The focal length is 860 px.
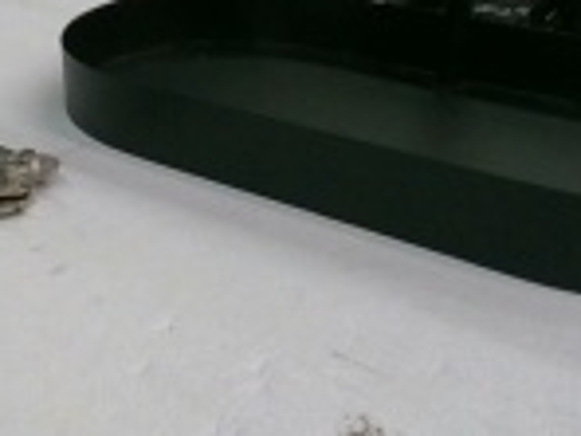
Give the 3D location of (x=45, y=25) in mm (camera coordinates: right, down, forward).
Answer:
(-138, -108, 461)

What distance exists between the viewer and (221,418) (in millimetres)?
198

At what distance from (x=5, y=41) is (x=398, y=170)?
260 mm

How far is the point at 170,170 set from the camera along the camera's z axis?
31.0 centimetres

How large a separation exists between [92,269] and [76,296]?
16 millimetres

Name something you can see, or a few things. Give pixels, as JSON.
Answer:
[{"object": "tray", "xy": [453, 143]}]

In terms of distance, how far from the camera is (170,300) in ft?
0.78

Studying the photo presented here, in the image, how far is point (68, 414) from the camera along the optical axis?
0.634 ft

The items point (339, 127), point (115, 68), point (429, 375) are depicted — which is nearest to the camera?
point (429, 375)

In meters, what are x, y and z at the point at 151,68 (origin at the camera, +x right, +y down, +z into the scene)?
(-0.068, -0.072, 0.405)

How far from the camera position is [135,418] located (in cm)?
19.5

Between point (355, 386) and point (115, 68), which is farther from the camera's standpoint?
point (115, 68)

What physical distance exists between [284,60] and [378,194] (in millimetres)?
169

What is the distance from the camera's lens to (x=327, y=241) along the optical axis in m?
0.27

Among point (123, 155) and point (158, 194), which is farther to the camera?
point (123, 155)

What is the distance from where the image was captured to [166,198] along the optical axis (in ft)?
0.95

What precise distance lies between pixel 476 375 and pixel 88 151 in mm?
169

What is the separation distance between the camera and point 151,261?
0.25 m
